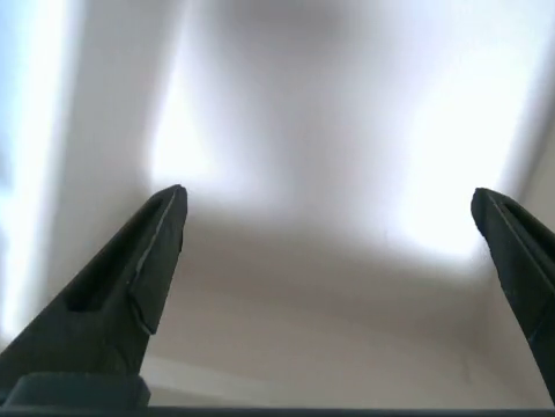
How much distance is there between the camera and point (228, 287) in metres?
0.345

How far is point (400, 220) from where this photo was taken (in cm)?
34.0

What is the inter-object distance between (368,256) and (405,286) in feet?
0.156

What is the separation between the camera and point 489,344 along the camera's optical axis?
319 mm

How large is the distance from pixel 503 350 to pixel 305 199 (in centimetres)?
20.9

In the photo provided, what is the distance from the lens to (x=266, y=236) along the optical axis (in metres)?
0.351

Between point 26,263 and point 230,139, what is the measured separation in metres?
0.173

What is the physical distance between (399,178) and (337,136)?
0.068m

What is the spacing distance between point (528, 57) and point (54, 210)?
370mm

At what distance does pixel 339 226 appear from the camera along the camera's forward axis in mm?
347

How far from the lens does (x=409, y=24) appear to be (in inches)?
11.90

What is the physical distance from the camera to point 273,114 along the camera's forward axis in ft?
1.076

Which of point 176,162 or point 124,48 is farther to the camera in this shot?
point 176,162

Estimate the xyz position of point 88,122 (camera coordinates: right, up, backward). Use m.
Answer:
(-0.117, 0.054, -0.245)

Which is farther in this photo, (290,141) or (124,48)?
(290,141)

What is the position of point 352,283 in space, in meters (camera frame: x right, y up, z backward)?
(0.071, -0.071, -0.359)

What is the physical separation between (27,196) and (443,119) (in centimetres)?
30.8

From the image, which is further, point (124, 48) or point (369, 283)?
point (369, 283)

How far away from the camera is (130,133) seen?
29.7 cm

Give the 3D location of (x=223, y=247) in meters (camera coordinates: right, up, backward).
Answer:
(-0.049, -0.036, -0.354)

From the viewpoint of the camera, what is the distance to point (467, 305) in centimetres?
34.3
